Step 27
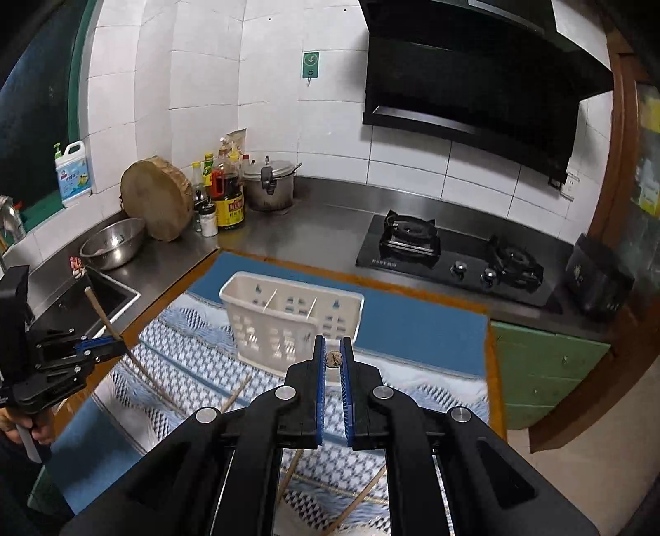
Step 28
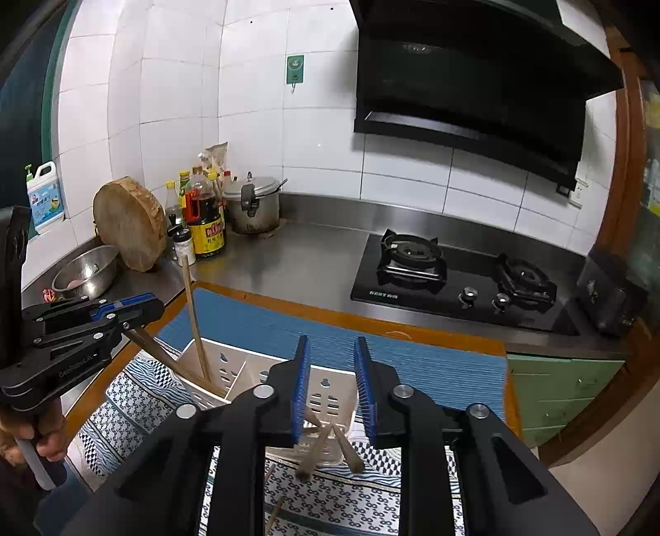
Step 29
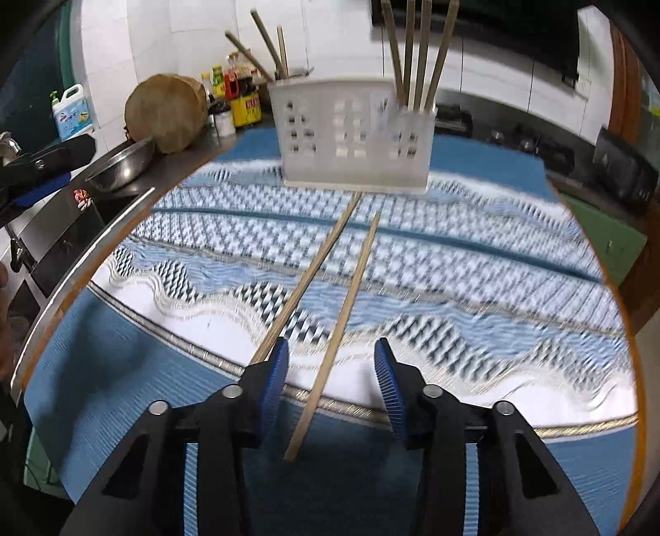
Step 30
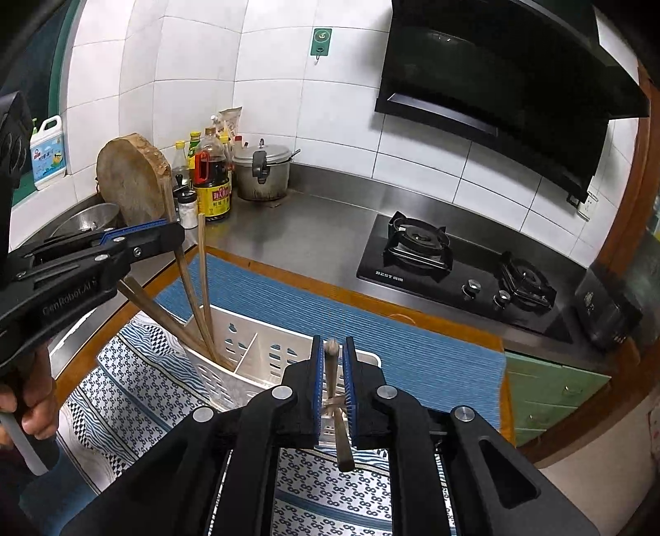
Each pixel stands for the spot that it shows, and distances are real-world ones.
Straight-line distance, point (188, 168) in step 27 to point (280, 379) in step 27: 88.9 cm.
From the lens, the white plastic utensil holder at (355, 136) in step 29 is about 25.3 cm away.
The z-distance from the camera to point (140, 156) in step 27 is 76.1 cm.
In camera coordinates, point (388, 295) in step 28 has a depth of 63.3 cm.
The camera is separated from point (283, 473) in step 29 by 11.5 cm.
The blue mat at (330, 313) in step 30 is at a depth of 45.2 cm.
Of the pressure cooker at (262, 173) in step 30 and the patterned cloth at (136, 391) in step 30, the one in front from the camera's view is the patterned cloth.
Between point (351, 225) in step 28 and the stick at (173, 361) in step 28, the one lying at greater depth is point (351, 225) in step 28.
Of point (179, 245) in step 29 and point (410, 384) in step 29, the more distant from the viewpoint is point (179, 245) in step 29.
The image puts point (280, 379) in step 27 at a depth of 38.6 cm.
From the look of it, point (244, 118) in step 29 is 68.8 cm from the camera.
